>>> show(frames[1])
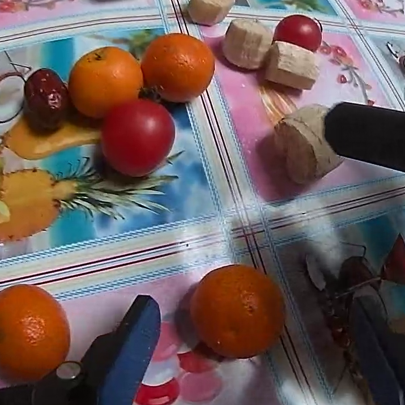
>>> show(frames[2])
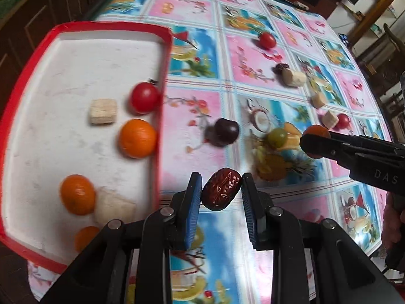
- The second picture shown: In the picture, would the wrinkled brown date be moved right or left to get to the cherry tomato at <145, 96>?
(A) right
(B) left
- B
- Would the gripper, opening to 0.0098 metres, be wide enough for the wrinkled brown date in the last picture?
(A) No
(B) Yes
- A
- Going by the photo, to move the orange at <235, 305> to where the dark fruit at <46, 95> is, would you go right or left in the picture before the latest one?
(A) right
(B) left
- B
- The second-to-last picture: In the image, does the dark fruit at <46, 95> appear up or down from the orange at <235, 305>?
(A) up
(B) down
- A
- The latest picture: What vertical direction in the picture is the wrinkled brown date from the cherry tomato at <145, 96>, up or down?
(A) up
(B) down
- B
